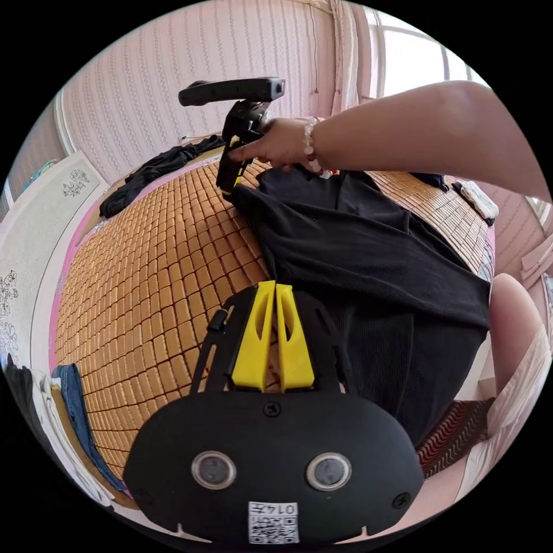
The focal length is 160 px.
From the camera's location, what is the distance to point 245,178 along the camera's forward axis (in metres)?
0.404

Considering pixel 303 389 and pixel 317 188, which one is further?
pixel 317 188

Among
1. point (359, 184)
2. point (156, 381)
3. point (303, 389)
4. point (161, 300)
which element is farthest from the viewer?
point (359, 184)

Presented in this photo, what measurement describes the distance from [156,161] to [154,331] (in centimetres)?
90.5

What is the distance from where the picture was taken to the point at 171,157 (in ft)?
1.881

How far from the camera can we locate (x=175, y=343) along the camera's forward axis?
0.184 meters

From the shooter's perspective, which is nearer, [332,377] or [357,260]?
[332,377]

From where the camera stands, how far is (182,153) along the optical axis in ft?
1.810

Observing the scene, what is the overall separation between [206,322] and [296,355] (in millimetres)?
165

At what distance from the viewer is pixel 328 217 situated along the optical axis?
263 mm

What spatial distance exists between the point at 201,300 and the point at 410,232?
394 millimetres

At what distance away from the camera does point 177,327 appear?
0.196 m

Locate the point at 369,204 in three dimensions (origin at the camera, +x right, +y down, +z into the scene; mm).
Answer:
(199, -168, 296)

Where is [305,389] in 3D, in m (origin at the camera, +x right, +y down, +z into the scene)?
(0.011, 0.046, 0.059)

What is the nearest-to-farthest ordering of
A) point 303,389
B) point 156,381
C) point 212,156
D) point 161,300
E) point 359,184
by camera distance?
point 303,389
point 156,381
point 161,300
point 359,184
point 212,156

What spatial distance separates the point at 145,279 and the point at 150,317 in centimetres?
8.5

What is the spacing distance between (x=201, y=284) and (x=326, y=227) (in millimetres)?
220

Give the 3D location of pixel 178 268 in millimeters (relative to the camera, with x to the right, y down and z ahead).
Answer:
(-172, -23, 249)

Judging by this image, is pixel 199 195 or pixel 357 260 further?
pixel 199 195

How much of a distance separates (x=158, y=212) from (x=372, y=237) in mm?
531

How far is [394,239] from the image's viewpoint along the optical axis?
0.761 feet

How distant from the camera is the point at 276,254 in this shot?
22.6 cm

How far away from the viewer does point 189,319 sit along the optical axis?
0.202 meters
